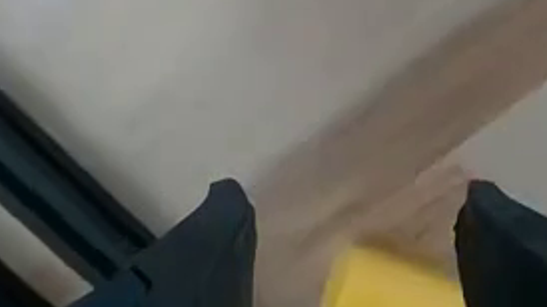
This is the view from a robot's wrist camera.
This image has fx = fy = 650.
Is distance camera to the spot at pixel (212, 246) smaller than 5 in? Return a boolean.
True

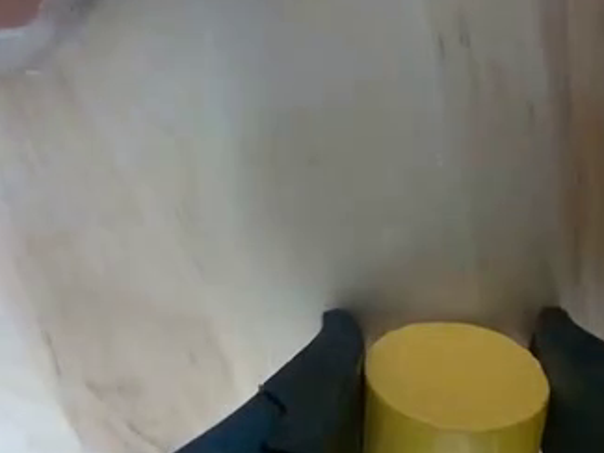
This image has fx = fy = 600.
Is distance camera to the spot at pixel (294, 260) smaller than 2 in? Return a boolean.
False

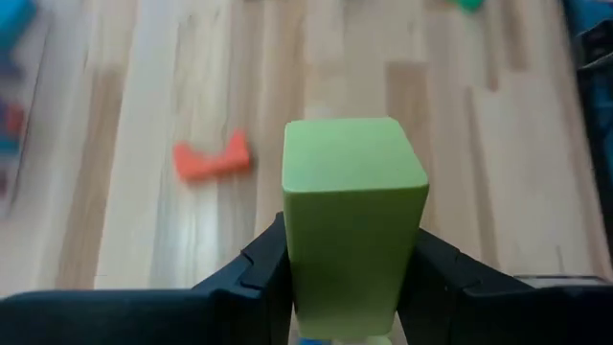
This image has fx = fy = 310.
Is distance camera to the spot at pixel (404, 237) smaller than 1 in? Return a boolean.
False

